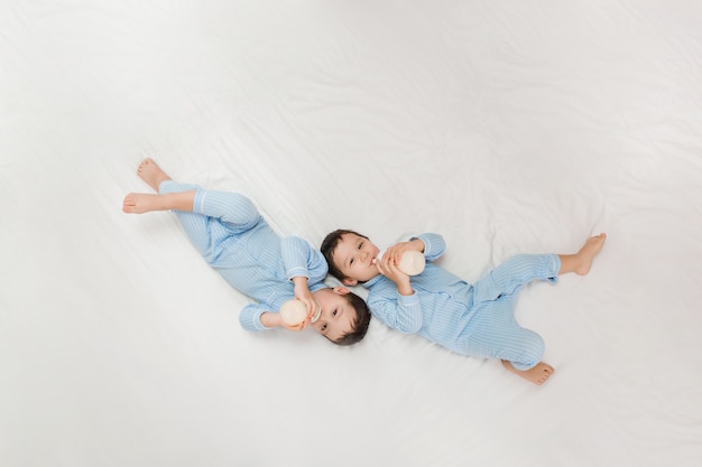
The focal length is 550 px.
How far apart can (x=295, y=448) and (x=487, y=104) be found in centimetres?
114

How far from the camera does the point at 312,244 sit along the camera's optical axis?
162 cm

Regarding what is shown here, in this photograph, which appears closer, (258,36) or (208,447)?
(208,447)

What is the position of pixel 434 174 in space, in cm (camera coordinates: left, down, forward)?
(-25, -18, 167)

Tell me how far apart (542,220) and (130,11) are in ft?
4.59

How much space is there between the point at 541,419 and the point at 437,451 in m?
0.28

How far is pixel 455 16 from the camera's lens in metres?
1.76

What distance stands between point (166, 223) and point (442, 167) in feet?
2.70

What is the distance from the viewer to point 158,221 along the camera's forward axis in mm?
1570

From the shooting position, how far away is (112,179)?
1579mm

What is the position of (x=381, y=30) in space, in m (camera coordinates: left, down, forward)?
(-0.10, -0.65, 1.77)

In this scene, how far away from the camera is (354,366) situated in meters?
1.52

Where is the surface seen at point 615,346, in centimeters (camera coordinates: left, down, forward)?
(-70, 30, 147)

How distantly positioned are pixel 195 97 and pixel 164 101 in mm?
92

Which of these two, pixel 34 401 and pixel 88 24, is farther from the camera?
pixel 88 24

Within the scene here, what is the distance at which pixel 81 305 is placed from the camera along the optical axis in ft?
4.81

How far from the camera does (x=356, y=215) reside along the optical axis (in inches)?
64.7

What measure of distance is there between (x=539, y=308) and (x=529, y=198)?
324 millimetres

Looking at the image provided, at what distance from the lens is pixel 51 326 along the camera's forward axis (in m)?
1.44

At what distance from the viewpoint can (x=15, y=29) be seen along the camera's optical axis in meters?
1.65
